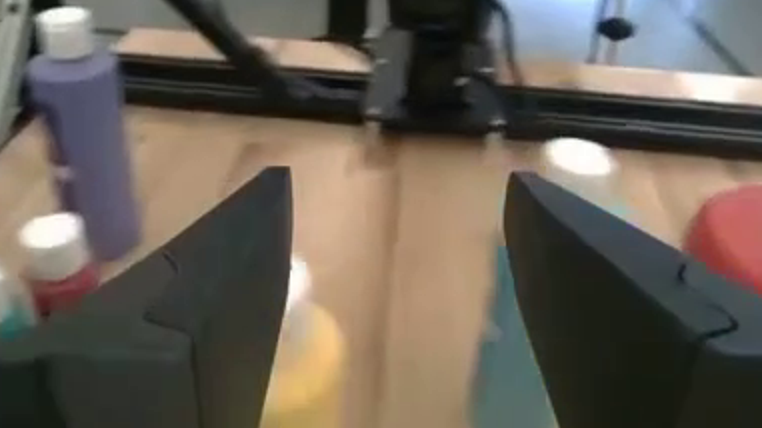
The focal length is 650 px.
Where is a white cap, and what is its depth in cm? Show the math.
Location: (67, 39)
Opposite edges: (38, 37), (93, 29)
Span in the image = sqrt((93 - 38)^2 + (37 - 29)^2) = 56 px
True span ≈ 3.0 cm
Distance = focal length * true span / span in the image = 650 * 3.0 / 56 = 34.8 cm
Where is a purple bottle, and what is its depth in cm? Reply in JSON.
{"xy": [77, 87], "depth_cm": 36.4}
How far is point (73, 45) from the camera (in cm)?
36.4
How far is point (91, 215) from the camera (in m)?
0.41
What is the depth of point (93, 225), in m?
0.41
